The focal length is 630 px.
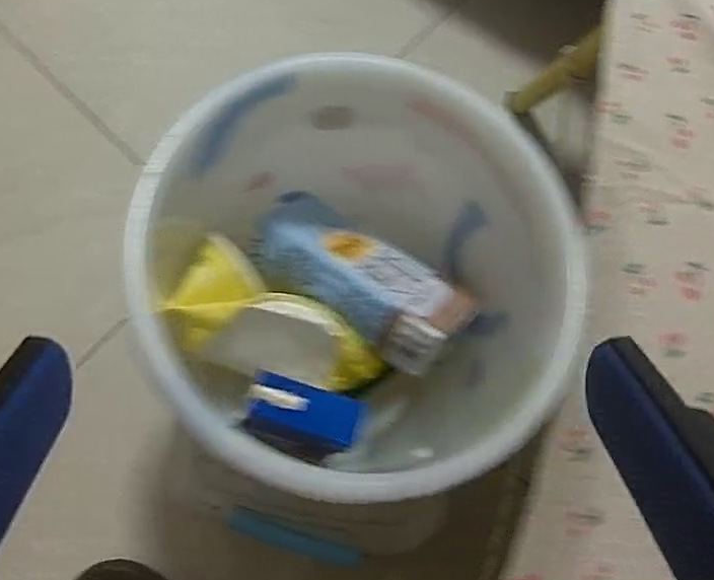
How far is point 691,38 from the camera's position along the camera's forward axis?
29.5 cm

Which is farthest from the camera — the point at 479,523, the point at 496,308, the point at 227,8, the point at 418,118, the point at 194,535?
the point at 227,8

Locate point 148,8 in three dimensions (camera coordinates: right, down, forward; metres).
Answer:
(-0.236, -0.310, 0.622)

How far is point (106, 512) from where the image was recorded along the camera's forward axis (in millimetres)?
464

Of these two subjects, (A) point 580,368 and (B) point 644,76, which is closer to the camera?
(A) point 580,368

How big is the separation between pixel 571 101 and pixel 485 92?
10.4cm

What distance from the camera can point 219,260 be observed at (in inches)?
12.36

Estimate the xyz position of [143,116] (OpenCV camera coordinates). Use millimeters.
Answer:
(-213, -169, 580)

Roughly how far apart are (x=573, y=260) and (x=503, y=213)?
0.05m

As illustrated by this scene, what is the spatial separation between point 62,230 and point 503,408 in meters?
0.45

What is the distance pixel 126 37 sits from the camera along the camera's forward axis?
0.61m

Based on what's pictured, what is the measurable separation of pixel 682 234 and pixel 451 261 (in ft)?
0.45

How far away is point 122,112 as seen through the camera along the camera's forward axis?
22.74 inches

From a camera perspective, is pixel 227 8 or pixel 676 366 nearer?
pixel 676 366

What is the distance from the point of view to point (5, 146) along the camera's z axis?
54.6 cm

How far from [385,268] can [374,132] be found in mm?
72

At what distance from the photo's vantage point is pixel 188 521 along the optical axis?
0.47 m

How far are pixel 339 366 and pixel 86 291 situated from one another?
29.6 centimetres

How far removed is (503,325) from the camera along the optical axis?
0.995 ft

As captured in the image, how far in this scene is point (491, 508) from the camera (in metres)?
0.52

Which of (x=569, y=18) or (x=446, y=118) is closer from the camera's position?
(x=446, y=118)

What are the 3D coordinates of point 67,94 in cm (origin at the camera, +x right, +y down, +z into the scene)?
(-30.0, -19.3, 57.3)

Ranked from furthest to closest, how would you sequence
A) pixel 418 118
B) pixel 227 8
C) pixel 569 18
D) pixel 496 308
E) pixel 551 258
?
pixel 569 18 → pixel 227 8 → pixel 496 308 → pixel 418 118 → pixel 551 258
